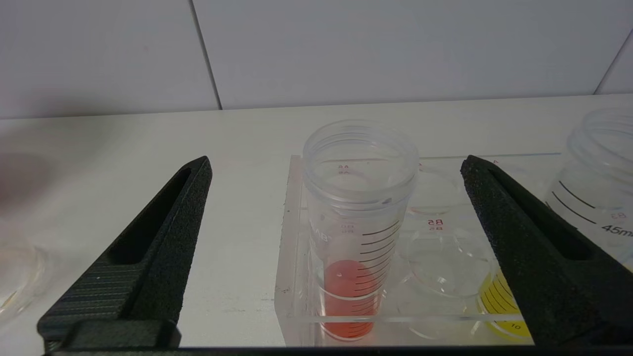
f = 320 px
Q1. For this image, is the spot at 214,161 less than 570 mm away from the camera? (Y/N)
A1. Y

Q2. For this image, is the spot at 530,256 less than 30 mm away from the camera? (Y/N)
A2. N

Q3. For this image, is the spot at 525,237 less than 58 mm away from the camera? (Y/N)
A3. N

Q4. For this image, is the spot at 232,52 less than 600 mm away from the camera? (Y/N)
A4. Y

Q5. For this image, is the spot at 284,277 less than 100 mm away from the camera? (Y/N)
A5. N

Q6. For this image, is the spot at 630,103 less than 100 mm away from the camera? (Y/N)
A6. N

